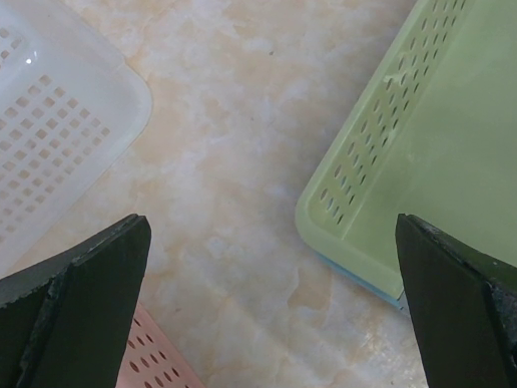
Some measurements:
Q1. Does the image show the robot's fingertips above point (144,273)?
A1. yes

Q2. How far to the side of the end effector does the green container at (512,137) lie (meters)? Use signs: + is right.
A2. 0.184

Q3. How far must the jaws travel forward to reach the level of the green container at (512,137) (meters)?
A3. 0.149

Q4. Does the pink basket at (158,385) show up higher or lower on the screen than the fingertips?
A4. lower

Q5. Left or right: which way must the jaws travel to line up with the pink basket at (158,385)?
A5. left

